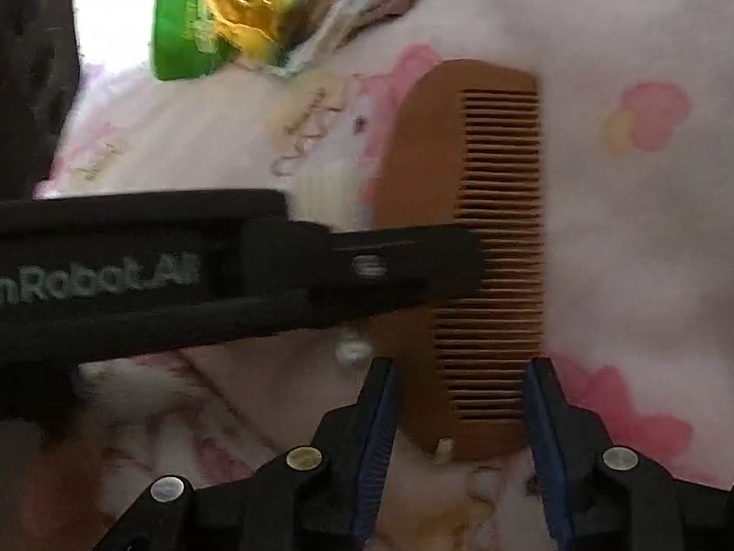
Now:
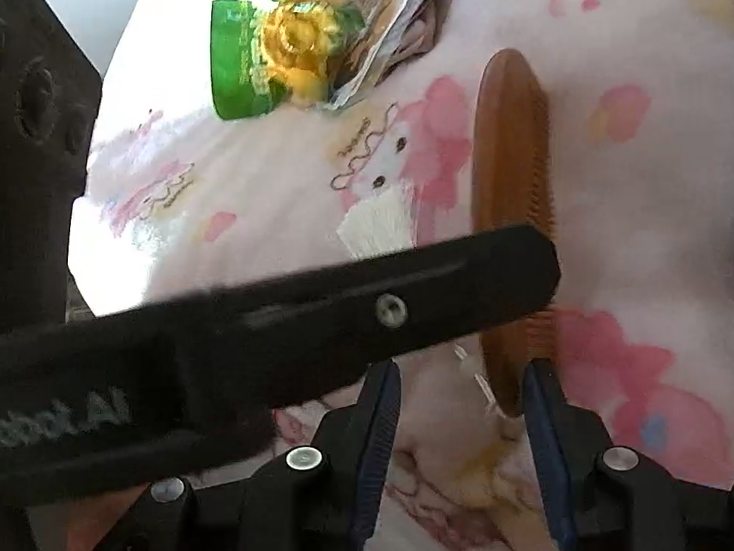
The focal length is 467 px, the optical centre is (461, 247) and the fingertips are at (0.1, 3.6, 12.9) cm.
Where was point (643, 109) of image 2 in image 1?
[676, 112]
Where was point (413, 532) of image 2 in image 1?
out of view
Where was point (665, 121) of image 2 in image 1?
[703, 130]
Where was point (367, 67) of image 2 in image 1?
[328, 27]
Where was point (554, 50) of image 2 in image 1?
[564, 27]
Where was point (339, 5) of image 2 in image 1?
out of view
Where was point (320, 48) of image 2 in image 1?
[277, 2]
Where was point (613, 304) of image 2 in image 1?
[622, 352]
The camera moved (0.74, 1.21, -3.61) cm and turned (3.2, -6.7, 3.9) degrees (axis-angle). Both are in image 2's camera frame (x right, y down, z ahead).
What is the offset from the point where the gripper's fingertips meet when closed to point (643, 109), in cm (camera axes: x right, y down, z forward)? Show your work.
In image 1: (676, 112)
Lens distortion: significant, but it mostly cancels in the depth
Without the rotation = (676, 112) rotated by (-3.2, 6.7, -3.9) degrees = (733, 116)
Shift in x = 733 − 643 = 90 px
Pixels from centre = 733 − 461 = 272 px
Depth = (focal length × move right − pixels from centre × move ahead) / shift = (467 × 0.74 − 272 × (-3.61)) / 90 = (345.58 − (-981.92)) / 90 = 1327.5 / 90 = 14.8 cm
Right of the camera ≈ 6.3 cm
Down from the camera ≈ -4.8 cm
From the fingertips = (right, down, depth) − fingertips = (6.3, -4.8, 14.8) − (0.1, 3.6, 12.9) = (6.2, -8.4, 1.9) cm
Between the fingers? no
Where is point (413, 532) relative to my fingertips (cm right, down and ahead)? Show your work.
In image 1: out of view, so can't triangulate
Depth ≈ 14.0 cm
Right of the camera ≈ -1.7 cm
Down from the camera ≈ 9.9 cm
From the fingertips = (right, down, depth) − fingertips = (-1.7, 9.9, 14.0) − (0.1, 3.6, 12.9) = (-1.8, 6.3, 1.1) cm
Between the fingers? no
